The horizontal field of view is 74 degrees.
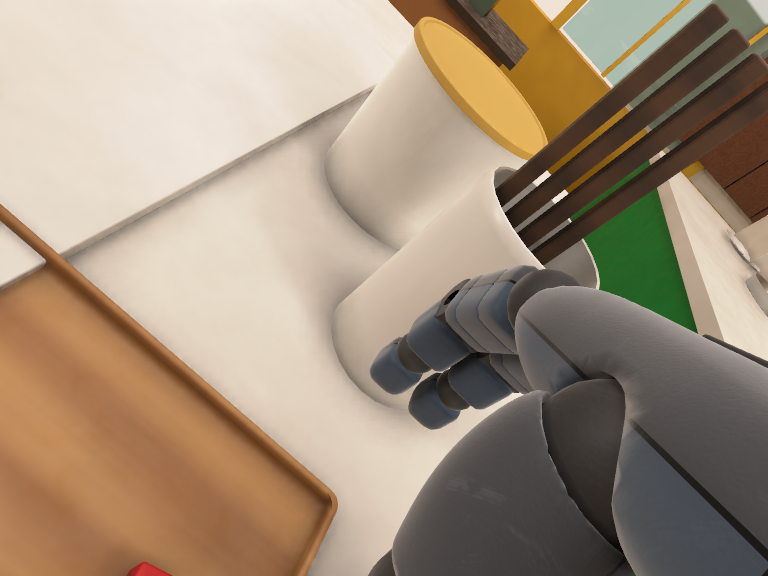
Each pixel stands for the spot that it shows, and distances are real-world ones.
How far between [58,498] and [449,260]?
0.262 m

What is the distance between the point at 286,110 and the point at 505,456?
0.563 m

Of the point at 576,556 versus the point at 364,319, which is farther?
the point at 364,319

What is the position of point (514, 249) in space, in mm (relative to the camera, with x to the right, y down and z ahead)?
(83, -24, 322)

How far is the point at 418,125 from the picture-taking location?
47.7cm

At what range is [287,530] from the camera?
0.318 metres

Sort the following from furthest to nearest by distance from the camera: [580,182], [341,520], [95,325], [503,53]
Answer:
[580,182] > [503,53] > [341,520] > [95,325]

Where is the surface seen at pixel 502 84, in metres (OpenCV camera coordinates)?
(0.132, -0.227, 0.565)

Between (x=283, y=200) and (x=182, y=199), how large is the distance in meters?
0.107

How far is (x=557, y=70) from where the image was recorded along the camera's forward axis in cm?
345.0

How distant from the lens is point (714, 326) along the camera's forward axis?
4.683 feet

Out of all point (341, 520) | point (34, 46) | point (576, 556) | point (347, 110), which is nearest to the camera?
point (576, 556)

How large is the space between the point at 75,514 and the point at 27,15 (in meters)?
0.385

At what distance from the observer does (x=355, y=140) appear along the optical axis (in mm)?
532

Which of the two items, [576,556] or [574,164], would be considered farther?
[574,164]

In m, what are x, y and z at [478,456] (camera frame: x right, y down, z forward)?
(0.014, 0.024, 0.073)

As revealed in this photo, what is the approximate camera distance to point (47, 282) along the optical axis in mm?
307

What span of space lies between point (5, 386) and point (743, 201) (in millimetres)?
4133

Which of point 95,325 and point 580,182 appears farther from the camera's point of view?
point 580,182

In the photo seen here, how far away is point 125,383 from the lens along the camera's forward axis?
0.304 metres

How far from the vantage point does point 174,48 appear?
0.502 meters

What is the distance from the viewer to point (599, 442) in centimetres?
6.5

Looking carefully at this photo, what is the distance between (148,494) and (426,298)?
0.694 feet
